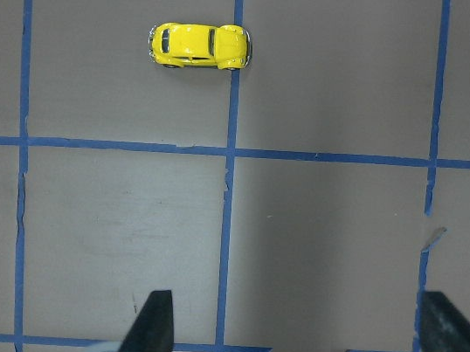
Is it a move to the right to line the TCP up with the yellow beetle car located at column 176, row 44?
no
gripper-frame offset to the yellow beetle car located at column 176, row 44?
left by 10.6 cm, up by 14.4 cm, forward by 29.3 cm
